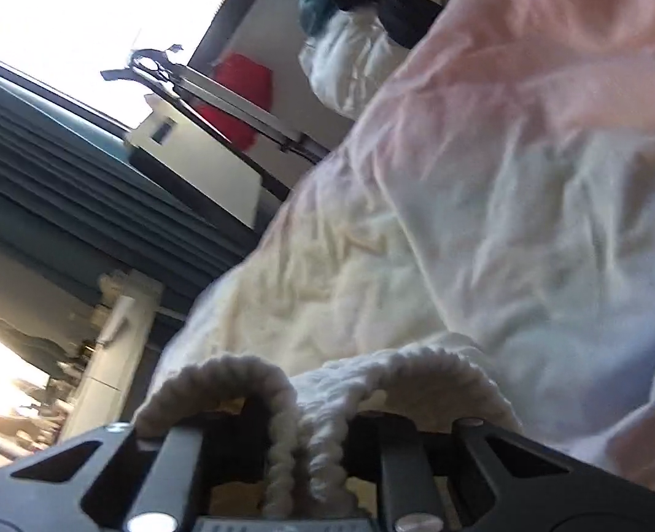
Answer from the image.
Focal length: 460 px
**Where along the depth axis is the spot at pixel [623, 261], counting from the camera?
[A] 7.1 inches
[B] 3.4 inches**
A

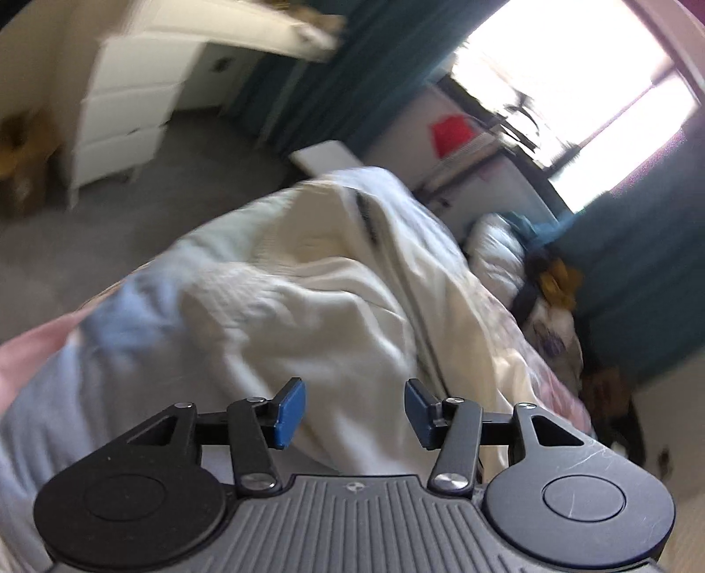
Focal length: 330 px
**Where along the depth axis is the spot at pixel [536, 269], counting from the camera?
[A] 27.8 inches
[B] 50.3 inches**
B

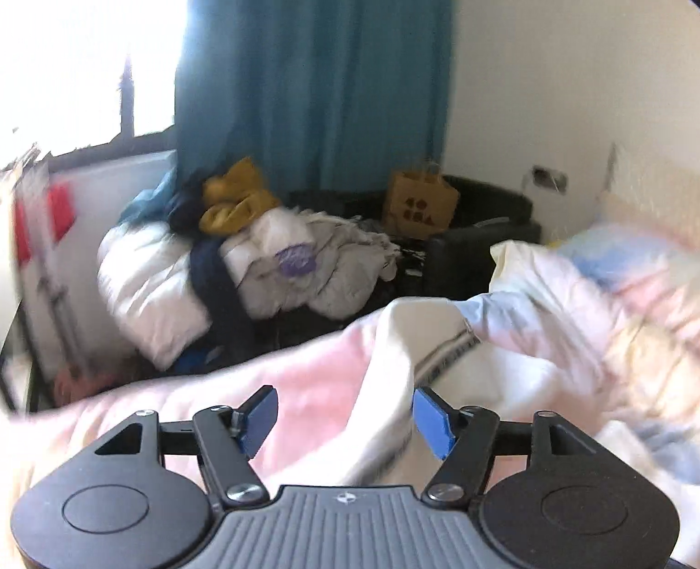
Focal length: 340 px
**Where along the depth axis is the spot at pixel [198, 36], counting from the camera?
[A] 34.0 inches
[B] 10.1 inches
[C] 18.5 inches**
A

